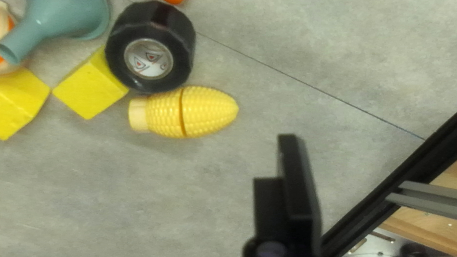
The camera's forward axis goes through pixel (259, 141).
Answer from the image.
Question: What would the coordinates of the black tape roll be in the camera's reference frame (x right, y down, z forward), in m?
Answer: (-0.070, -0.061, 0.329)

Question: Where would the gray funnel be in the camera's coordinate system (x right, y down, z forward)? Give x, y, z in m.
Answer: (-0.117, -0.087, 0.322)

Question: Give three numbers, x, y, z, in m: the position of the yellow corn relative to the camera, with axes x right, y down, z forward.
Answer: (-0.051, -0.022, 0.362)

